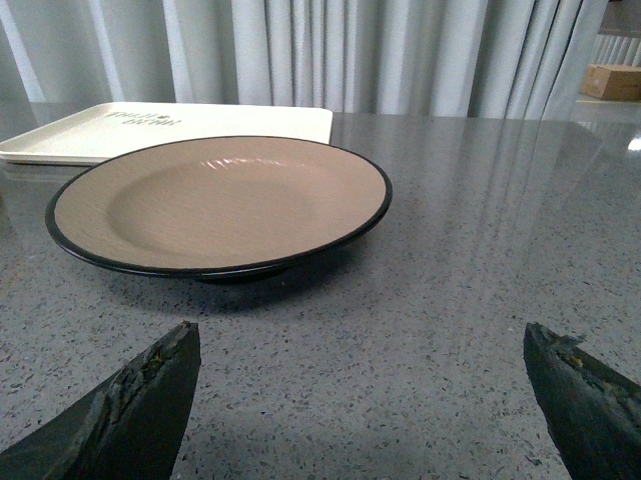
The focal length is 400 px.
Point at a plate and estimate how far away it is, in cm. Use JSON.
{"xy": [221, 207], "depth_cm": 31.3}
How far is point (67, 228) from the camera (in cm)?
21.7
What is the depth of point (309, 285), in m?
0.256
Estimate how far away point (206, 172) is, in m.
0.343
